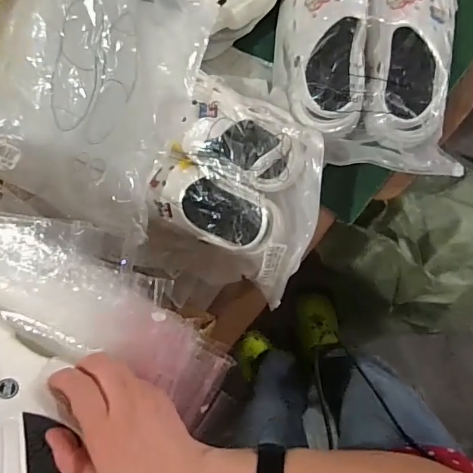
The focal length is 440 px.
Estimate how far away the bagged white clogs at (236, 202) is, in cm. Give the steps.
Edge pixels: (276, 106), (200, 279)
True span ≈ 26.3 cm
Span in the image = √((276 − 200)² + (279 − 106)²) = 189 px
Depth = focal length × true span ÷ span in the image = 440 × 26.3 ÷ 189 = 61.2 cm
